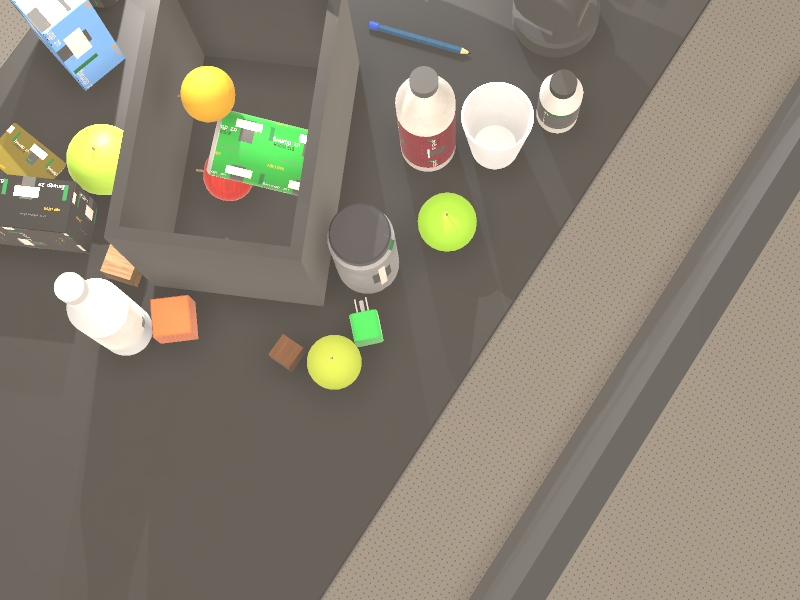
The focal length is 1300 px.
From the lens, the spot at pixel <562, 357> is about 2.38 m away.
The camera is separated from the bottle @ <559, 101> by 1.45 m.
In the depth comparison of the spot at pixel <784, 42> and the block @ <287, 352>, the closer one is the block @ <287, 352>.
The vector from the bottle @ <559, 101> to the can @ <258, 152> has a length of 0.34 m.
From the spot at pixel <116, 273> to the block @ <287, 352> it is 0.22 m.
By my estimate, the spot at pixel <139, 4> is 1.59 m from the camera.
The can @ <258, 152> appears at a camera distance of 1.41 m.
